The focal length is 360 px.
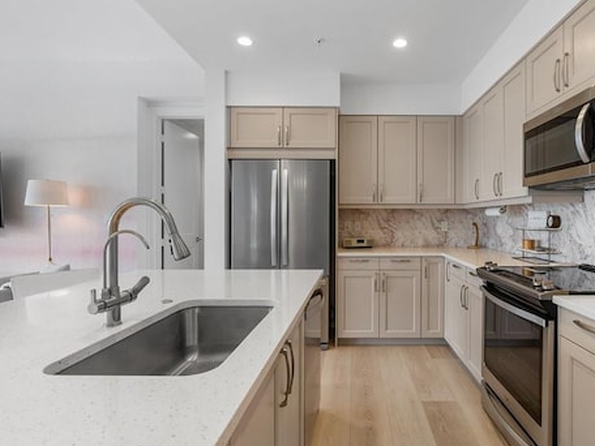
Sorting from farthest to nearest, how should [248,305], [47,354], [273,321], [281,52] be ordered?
[281,52], [248,305], [273,321], [47,354]

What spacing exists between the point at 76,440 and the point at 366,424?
1.97 metres

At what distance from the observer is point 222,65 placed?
3.37m

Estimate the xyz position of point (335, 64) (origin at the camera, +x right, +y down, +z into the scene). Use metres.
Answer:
(0.37, -1.47, 3.21)

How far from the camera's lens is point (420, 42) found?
8.88 ft

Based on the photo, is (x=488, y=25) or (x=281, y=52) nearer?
(x=488, y=25)

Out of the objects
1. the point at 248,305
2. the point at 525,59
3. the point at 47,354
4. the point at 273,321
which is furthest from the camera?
the point at 525,59

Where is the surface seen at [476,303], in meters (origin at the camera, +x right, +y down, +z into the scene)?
(1.31, 0.58, 2.49)

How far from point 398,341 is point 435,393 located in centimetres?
95

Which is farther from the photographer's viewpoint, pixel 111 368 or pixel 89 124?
pixel 89 124

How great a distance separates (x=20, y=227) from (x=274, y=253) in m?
3.12

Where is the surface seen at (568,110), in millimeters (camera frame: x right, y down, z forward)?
(1390, -578, 1668)

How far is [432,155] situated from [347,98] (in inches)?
43.0

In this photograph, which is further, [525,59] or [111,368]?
[525,59]

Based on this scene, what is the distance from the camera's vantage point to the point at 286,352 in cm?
120

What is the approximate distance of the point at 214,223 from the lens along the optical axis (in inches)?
138

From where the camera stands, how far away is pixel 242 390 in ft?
2.37

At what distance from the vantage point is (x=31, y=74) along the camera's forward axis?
430 centimetres

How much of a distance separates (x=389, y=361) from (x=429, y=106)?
2576mm

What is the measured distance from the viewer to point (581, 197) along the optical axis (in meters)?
2.10

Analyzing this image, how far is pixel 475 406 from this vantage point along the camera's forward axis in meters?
2.30

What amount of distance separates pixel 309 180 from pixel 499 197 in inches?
65.7

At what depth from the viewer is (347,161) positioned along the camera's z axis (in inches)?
146
